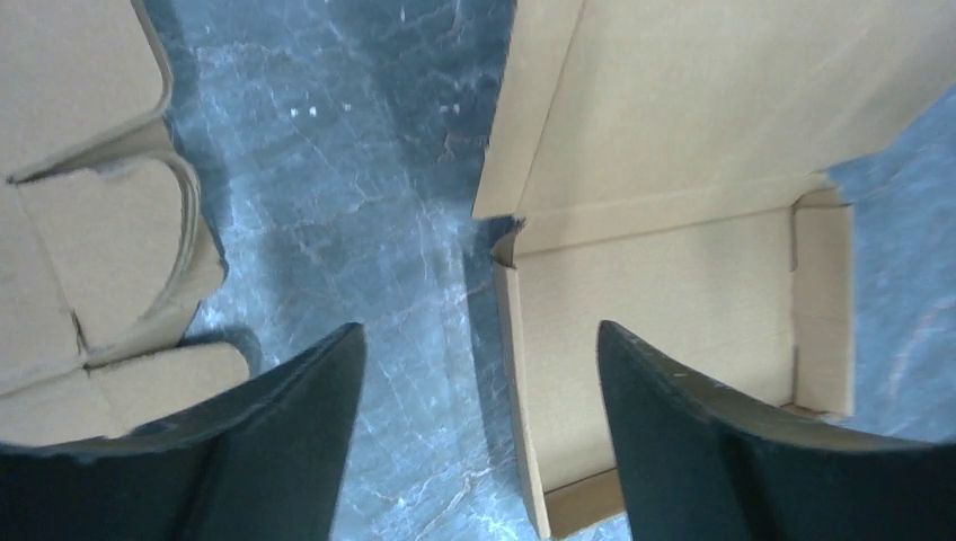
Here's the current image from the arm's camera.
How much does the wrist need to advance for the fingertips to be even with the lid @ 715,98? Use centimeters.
About 9.1 centimeters.

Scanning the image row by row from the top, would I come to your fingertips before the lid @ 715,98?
No.

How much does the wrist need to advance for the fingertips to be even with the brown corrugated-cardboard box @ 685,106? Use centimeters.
About 8.7 centimeters.

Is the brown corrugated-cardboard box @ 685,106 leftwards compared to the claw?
No.

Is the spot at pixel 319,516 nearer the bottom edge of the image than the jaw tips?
Yes.

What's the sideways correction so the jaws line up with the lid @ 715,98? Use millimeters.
92 millimeters to the right.

